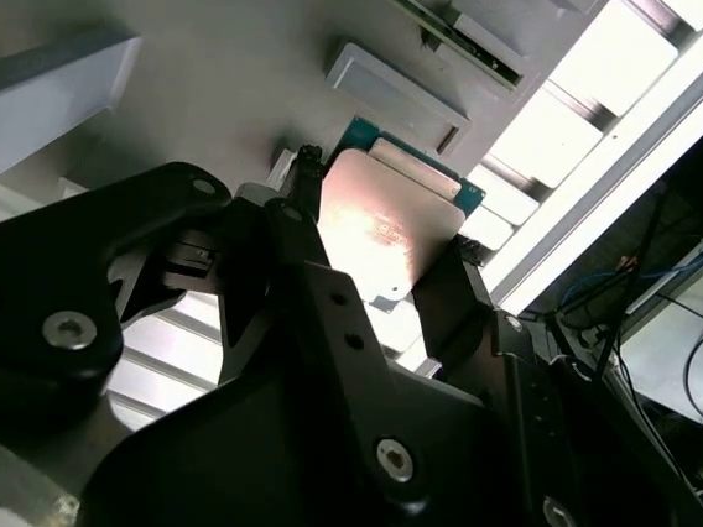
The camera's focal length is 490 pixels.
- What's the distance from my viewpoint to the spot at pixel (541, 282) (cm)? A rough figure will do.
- 26 centimetres.
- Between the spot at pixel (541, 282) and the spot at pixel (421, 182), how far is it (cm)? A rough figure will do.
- 15 centimetres.
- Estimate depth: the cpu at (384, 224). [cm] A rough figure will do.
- 14 centimetres.
